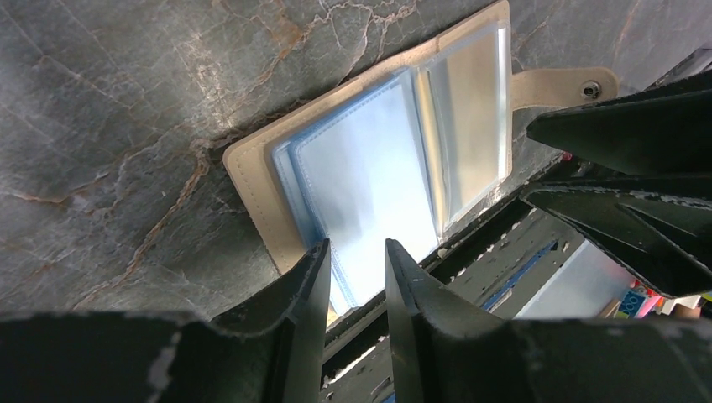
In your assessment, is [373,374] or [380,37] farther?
[373,374]

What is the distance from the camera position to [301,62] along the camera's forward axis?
12.3 cm

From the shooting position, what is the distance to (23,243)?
0.09m

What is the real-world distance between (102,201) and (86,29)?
44 millimetres

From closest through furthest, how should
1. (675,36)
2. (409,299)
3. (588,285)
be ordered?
(409,299) → (675,36) → (588,285)

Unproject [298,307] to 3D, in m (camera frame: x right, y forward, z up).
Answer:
(-0.014, 0.080, -0.023)

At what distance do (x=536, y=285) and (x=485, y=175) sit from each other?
19.5cm

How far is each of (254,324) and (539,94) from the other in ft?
0.64

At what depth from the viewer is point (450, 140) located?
179 millimetres

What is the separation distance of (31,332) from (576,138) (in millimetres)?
203

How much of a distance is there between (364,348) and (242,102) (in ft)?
0.51

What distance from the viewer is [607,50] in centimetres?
27.8

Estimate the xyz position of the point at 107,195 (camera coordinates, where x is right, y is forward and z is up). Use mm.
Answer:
(-71, 101, 2)

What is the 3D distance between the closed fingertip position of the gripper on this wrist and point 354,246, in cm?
1.1

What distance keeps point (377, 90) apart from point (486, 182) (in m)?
0.11

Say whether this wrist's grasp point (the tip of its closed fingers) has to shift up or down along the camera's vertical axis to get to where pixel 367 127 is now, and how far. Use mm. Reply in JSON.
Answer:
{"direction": "up", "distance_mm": 48}

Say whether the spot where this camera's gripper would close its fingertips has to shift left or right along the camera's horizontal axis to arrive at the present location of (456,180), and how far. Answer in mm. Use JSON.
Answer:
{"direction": "right", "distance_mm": 52}

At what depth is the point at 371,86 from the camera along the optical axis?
141 millimetres

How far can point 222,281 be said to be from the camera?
0.438 feet

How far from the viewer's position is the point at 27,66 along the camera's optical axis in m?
0.08

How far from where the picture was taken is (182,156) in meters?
0.11

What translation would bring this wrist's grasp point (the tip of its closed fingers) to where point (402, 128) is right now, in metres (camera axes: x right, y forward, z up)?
(0.019, 0.005, 0.050)

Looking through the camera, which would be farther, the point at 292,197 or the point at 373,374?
the point at 373,374

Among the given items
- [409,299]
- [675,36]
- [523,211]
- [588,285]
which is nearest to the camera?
[409,299]

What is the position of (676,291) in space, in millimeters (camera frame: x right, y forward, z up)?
(134, 153, -38)

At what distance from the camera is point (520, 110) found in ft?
0.74

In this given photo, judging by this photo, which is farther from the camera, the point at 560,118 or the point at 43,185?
the point at 560,118
